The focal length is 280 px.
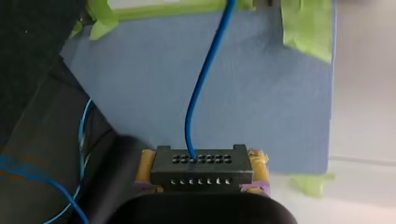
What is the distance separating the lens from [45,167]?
0.684m

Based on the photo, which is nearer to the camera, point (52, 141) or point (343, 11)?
point (343, 11)

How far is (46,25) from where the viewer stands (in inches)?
16.19

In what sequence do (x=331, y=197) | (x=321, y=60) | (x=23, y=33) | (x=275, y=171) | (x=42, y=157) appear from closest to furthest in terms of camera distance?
(x=23, y=33) → (x=321, y=60) → (x=42, y=157) → (x=275, y=171) → (x=331, y=197)

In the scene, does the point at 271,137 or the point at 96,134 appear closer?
the point at 271,137

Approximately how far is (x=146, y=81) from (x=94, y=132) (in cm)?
27.7

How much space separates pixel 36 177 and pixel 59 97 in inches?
7.84

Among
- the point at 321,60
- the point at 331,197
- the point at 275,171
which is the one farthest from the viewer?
the point at 331,197

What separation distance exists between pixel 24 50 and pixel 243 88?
1.294ft

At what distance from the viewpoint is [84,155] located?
2.589 ft

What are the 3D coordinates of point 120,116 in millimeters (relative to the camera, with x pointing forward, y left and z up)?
(815, 229, 11)

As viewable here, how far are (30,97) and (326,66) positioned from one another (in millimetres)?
473

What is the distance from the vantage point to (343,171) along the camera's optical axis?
75.1 centimetres

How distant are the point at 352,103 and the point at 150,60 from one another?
1.392ft

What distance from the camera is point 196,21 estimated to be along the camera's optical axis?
0.504 m

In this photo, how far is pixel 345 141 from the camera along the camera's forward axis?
0.675m

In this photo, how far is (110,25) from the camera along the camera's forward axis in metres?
0.550

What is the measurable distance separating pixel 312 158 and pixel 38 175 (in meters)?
0.659

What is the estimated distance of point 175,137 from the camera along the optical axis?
816 mm

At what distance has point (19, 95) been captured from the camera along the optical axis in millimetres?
391

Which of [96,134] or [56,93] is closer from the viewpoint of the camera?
[56,93]

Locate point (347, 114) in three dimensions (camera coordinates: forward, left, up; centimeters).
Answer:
(60.3, -31.5, 1.2)

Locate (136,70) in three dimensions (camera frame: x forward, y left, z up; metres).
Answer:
(0.637, 0.141, 0.112)
